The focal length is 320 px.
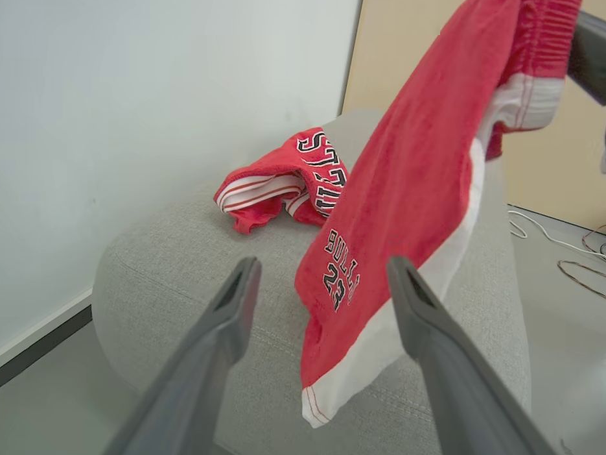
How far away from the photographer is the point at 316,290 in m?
0.281

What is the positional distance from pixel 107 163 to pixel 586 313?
4.209ft

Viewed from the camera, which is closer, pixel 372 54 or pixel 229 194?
pixel 229 194

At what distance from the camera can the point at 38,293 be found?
56.9 centimetres

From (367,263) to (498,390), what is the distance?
133mm

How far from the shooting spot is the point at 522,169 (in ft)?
4.254

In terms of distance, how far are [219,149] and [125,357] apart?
2.043 feet

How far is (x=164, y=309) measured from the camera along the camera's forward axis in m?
0.358

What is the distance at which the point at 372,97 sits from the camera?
1.264m

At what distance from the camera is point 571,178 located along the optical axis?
1225mm

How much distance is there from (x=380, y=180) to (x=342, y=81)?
148.8 centimetres

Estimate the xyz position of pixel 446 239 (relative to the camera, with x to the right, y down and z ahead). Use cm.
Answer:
(6.1, 0.5, 13.1)

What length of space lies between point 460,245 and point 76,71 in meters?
0.621

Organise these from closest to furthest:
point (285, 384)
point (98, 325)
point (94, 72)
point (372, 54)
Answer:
point (285, 384) → point (98, 325) → point (94, 72) → point (372, 54)

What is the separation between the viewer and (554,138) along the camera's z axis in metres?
1.198

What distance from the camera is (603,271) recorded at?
1.042m

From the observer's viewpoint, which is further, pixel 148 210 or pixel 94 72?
pixel 148 210

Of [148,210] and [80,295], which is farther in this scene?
[148,210]

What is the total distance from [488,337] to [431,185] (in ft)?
0.901

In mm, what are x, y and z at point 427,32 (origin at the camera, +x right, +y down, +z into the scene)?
(428, -670, 1083)

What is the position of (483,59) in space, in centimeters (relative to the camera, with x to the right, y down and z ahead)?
(7.7, -7.2, 13.3)

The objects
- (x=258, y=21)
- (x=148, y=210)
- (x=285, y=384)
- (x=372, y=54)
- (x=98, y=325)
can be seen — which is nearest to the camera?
(x=285, y=384)

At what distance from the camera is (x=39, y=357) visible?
594 mm
